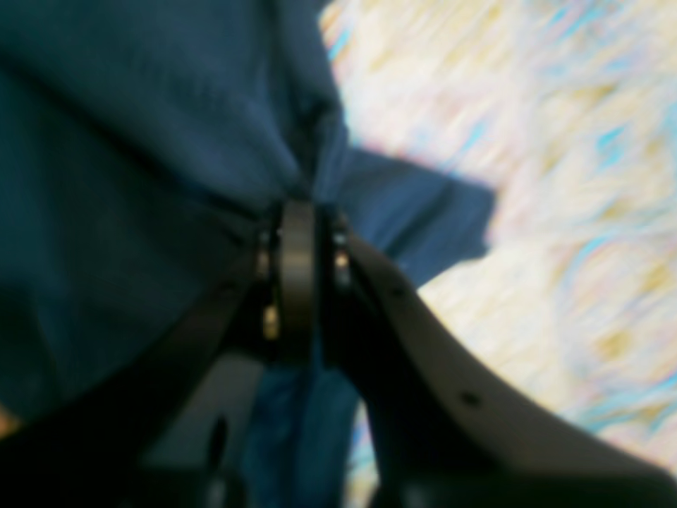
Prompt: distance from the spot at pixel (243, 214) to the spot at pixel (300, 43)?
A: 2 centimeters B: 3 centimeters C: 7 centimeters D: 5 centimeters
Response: C

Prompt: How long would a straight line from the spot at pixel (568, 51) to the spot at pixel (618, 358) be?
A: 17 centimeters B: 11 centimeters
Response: A

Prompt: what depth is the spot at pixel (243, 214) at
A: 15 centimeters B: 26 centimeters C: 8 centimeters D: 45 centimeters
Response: A

